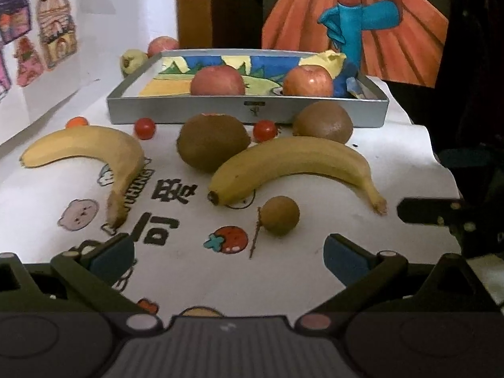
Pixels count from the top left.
Compared with 0.7 inches, is the small round brown fruit at column 280, row 212 narrower? Reply YES or NO. Answer: NO
Pick the orange dress at column 405, row 53 as your reference: is the banana at column 276, row 158 to the left or to the right in the frame? Answer: left
Which way, left or right, should the small round brown fruit at column 280, row 212 be dragged across the image to reach the orange dress at column 405, row 53? Answer: right
